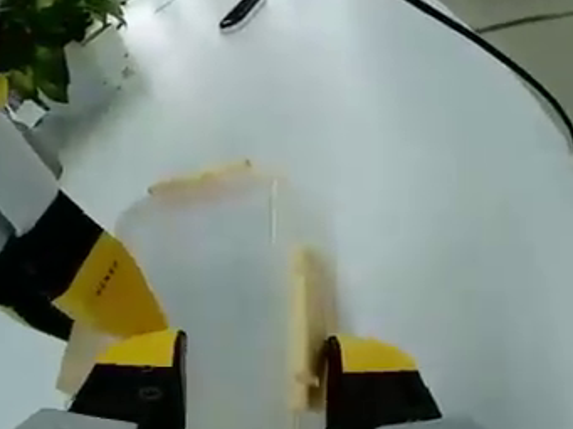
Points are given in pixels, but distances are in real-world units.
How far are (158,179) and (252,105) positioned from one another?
0.394 ft

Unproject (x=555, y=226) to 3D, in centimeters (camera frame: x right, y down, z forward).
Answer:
(15.8, 1.3, 16.4)

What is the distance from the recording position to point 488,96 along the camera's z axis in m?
0.240

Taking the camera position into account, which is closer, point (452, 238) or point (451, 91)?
point (452, 238)

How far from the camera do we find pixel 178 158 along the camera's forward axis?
336 mm

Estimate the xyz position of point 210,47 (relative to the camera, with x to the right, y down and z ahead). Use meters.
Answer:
(-0.115, -0.254, 0.495)

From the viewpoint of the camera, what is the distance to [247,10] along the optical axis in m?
0.523

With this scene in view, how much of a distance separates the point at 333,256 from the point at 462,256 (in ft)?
0.254

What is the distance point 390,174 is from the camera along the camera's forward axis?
0.234 m

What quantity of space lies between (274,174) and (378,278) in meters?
0.121

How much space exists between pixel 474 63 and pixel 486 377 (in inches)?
10.19

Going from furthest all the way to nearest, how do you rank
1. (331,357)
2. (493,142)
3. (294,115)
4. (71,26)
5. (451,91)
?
(71,26)
(294,115)
(451,91)
(493,142)
(331,357)

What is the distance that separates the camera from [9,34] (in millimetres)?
340

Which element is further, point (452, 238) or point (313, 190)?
point (313, 190)

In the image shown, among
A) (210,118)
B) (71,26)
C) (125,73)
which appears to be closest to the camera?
(210,118)

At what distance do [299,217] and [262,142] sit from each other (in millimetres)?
95

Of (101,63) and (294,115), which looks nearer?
(294,115)

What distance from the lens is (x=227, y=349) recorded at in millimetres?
198

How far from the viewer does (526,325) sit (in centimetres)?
14.4

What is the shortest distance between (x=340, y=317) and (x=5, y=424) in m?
0.304

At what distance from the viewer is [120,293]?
0.102 meters

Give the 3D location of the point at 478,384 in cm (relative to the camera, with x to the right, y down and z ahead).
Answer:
(9.2, 8.4, 13.9)

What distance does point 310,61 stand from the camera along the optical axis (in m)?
0.361
